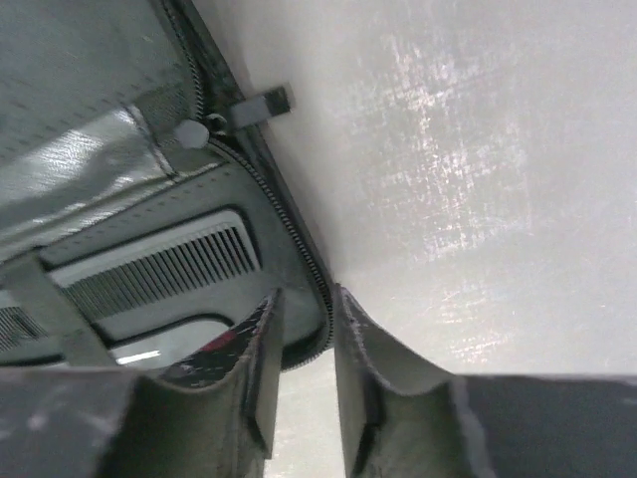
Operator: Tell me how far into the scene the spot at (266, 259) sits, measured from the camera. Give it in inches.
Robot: Estimated at 6 inches.
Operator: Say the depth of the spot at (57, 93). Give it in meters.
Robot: 0.12 meters.
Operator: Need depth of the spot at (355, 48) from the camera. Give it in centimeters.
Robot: It's roughly 13 centimeters from the lens.
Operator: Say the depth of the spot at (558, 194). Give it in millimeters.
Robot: Estimated at 148 millimeters.
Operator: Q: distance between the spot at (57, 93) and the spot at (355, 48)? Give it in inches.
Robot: Close to 4 inches.
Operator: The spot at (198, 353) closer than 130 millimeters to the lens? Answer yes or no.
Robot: yes
